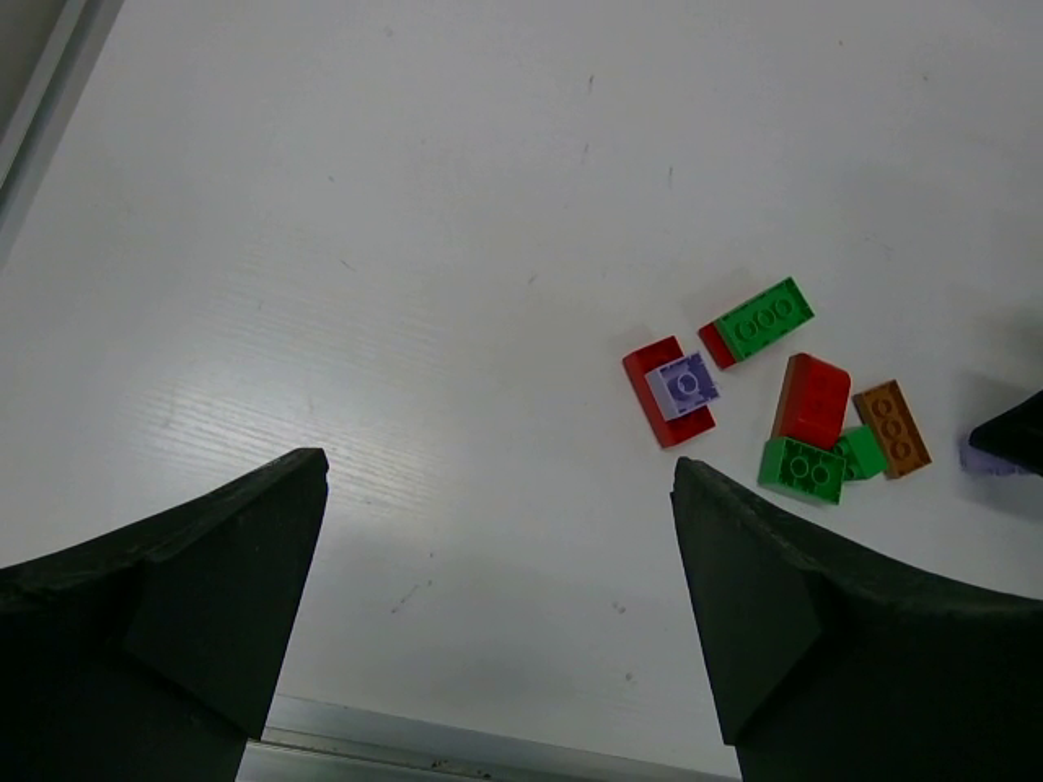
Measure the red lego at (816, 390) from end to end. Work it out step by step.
True size ≈ 5.6 cm
Opposite edges: (804, 442), (823, 362)
Apparent size = √((823 − 804)² + (442 − 362)²) = 82 px
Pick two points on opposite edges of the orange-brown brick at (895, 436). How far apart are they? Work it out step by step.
True size ≈ 6.3 cm
Opposite edges: (873, 388), (911, 472)
Apparent size = √((911 − 873)² + (472 − 388)²) = 92 px
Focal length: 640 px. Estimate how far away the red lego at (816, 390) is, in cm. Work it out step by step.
Distance from the camera = focal length × true size ÷ apparent size = 640 × 5.6 ÷ 82 = 43.7 cm
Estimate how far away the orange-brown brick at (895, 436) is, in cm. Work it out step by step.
Distance from the camera = focal length × true size ÷ apparent size = 640 × 6.3 ÷ 92 = 43.8 cm
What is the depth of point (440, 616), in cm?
36.4
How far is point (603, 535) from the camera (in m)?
0.394
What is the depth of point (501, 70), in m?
0.437
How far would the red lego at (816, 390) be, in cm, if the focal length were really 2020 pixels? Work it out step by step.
Distance from the camera = focal length × true size ÷ apparent size = 2020 × 5.6 ÷ 82 = 138.0 cm
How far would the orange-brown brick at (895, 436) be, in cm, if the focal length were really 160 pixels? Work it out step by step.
Distance from the camera = focal length × true size ÷ apparent size = 160 × 6.3 ÷ 92 = 11.0 cm
